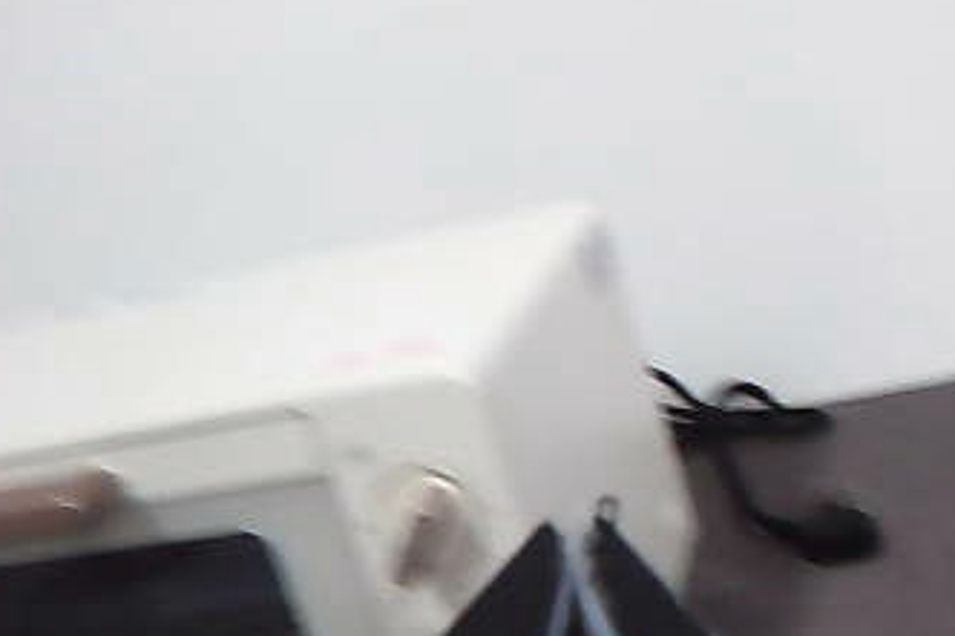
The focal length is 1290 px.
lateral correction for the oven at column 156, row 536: left
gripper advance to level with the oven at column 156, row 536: 30.0 centimetres
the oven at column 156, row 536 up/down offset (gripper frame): 18.2 centimetres down
